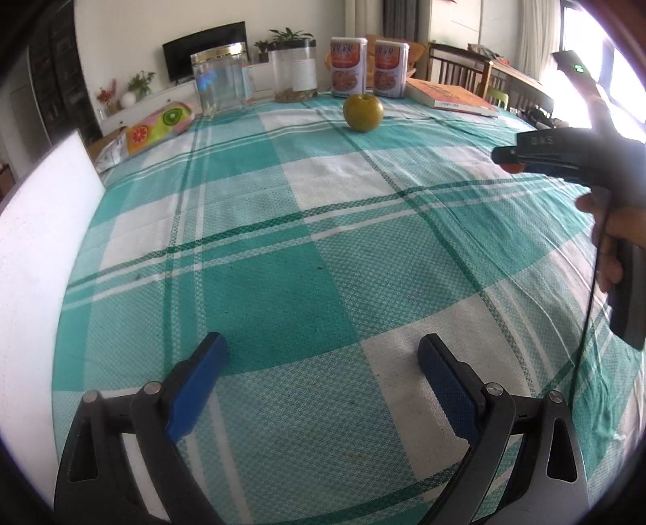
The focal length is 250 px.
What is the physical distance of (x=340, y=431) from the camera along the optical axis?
0.089 metres

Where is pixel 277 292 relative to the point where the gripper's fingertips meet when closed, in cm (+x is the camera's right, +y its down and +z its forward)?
(-2.2, -2.1, 0.1)

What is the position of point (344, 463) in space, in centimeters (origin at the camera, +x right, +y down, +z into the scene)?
(1.0, 8.2, 8.0)

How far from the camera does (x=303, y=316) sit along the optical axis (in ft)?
0.404

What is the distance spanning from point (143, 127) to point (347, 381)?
42.7 centimetres

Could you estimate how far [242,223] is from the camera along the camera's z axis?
0.167 m

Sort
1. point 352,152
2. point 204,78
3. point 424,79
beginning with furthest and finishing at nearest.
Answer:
point 424,79 > point 204,78 > point 352,152

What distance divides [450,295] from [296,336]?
8.8 centimetres

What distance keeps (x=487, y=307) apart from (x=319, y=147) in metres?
0.209

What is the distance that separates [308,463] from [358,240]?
126 millimetres

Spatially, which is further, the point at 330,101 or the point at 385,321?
the point at 330,101

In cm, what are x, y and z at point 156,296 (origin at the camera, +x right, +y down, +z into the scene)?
(-10.2, 1.8, 13.1)

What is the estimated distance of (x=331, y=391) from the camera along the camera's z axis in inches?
3.94

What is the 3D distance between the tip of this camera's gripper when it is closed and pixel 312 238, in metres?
0.058

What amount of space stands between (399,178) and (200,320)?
0.184 meters

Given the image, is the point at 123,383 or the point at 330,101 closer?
the point at 123,383

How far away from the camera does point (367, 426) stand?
0.090 m

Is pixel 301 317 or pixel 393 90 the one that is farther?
pixel 393 90

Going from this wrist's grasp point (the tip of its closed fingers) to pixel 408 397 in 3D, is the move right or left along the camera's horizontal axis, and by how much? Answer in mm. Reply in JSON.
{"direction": "right", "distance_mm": 40}

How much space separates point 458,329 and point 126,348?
0.188 meters

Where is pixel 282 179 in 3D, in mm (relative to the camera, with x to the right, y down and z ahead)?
(-31, -74, 199)

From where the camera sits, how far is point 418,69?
1.659m

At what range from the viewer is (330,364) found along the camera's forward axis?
0.355 feet

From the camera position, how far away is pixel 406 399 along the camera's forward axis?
0.095 m

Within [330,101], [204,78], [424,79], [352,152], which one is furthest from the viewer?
[424,79]

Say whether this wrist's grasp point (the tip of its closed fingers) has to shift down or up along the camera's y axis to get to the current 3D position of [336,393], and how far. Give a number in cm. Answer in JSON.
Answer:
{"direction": "down", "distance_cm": 2.1}

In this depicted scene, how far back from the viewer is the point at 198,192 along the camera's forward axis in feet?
0.645
